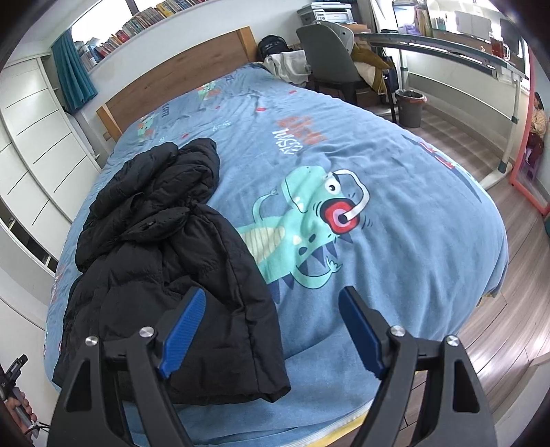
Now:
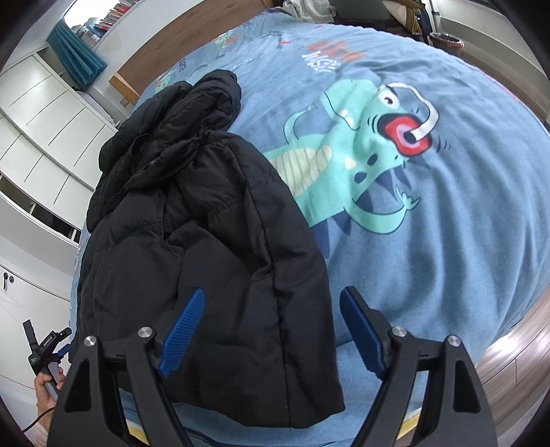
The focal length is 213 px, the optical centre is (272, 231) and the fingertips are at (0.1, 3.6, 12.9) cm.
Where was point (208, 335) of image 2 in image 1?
[208, 343]
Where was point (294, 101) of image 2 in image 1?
[261, 183]
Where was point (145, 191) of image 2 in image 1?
[143, 245]
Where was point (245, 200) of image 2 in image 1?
[226, 266]
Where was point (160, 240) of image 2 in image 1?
[161, 287]
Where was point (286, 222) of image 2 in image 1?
[252, 282]
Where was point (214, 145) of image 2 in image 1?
[201, 218]
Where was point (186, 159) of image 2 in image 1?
[179, 226]
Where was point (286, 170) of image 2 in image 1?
[253, 243]
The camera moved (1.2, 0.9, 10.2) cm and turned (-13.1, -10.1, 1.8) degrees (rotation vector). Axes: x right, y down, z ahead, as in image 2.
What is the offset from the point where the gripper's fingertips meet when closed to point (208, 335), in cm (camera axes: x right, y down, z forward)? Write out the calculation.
Same point in image 1: (208, 343)
Lens distortion: too large to triangulate
Estimated depth ~ 10.6 cm
Right of the camera ~ -3.6 cm
Down from the camera ~ 5.9 cm
Offset = (right, down, depth) - fingertips = (-3.6, 5.9, 10.6) - (0.1, 3.6, 12.9) = (-3.7, 2.3, -2.3) cm
Would the fingertips close on that exact spot? maybe
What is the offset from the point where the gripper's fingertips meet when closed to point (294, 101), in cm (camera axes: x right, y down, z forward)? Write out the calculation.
Same point in image 1: (261, 183)
Lens distortion: too large to triangulate
Estimated depth ~ 26.9 cm
Right of the camera ~ 3.2 cm
Down from the camera ~ -19.1 cm
Offset = (right, down, depth) - fingertips = (3.2, -19.1, 26.9) - (0.1, 3.6, 12.9) = (3.1, -22.7, 14.0) cm
Would the fingertips close on that exact spot? no
